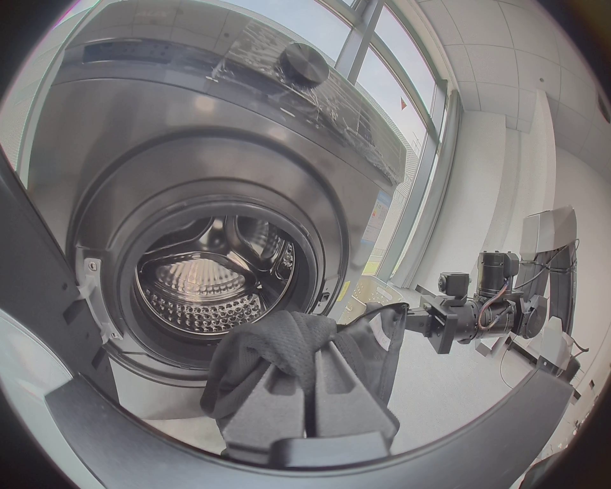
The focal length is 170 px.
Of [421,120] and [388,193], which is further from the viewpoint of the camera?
[421,120]

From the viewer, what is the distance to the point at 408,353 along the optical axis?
2.700 feet

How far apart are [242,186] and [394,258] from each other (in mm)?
2001

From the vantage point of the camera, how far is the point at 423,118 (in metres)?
1.244

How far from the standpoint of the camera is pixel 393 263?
5.968 ft

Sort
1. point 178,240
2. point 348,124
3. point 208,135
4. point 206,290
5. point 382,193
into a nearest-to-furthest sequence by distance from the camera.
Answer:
point 208,135, point 348,124, point 382,193, point 178,240, point 206,290

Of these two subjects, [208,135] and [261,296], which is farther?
[261,296]

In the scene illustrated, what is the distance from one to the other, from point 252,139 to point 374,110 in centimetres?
20.8

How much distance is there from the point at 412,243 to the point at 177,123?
7.062 ft

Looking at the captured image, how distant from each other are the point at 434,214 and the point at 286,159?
213.4 centimetres

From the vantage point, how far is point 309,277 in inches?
11.42

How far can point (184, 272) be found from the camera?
1.386 ft

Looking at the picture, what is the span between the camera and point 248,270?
55.8cm

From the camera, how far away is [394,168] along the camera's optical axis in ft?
0.904

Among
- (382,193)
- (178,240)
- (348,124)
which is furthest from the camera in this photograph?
(178,240)

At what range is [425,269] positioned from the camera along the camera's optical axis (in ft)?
6.061

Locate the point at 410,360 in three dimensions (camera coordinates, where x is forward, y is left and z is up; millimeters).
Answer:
(759, -639, -704)

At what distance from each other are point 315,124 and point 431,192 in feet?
6.858

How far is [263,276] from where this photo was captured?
0.599 metres

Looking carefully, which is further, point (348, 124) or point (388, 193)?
point (388, 193)

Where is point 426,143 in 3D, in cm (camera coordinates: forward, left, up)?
(144.0, -140.7, 116.0)

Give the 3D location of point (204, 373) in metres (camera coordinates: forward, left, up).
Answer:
(0.234, 0.192, -0.247)

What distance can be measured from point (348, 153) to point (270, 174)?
119 mm
